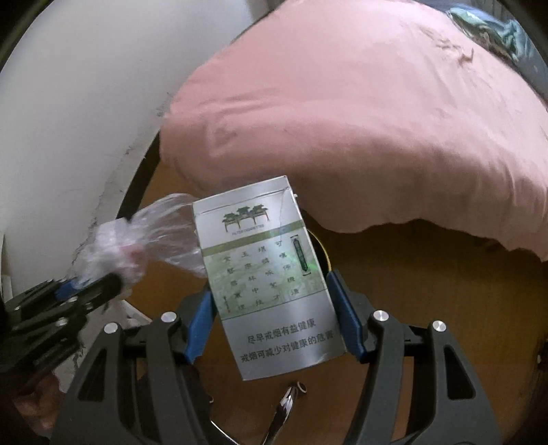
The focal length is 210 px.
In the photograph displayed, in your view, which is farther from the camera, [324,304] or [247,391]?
[247,391]

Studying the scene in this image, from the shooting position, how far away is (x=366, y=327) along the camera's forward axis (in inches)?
2.69

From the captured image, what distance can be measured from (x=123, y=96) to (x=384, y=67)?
3.380ft

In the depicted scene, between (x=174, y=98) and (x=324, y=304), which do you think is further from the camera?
(x=174, y=98)

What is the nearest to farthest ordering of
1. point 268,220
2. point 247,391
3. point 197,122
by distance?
point 268,220, point 197,122, point 247,391

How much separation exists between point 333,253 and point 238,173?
0.43 metres

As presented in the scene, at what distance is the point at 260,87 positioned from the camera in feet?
1.12

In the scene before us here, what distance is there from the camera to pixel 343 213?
356 mm

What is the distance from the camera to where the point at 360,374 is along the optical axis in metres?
0.49

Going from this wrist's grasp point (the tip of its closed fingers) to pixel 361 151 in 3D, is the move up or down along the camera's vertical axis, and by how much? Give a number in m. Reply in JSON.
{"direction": "up", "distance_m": 0.133}

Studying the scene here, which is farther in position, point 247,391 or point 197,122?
point 247,391

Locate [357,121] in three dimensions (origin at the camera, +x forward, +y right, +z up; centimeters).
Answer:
(26.3, 11.9, 15.1)

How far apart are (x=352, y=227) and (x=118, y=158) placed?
3.324 ft

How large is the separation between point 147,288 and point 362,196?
2.869ft

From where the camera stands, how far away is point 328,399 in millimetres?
478

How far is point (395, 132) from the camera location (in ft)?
0.79

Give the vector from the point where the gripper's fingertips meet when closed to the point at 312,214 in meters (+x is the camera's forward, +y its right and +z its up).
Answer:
(0.258, 0.067, 0.056)

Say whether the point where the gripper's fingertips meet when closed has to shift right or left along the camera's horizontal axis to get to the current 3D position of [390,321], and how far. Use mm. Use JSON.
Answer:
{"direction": "right", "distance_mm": 43}

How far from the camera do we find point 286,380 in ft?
1.74

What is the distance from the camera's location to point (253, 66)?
375mm

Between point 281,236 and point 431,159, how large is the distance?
264mm

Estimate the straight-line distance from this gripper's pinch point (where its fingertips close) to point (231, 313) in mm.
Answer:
45

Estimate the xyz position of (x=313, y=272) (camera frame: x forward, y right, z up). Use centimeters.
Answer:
(9.8, 1.8, -2.3)

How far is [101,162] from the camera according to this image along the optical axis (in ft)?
2.17

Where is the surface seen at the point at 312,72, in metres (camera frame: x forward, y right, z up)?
(0.341, 0.076, 0.312)

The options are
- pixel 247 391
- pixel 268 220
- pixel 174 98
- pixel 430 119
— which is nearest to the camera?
pixel 268 220

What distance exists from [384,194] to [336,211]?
93 mm
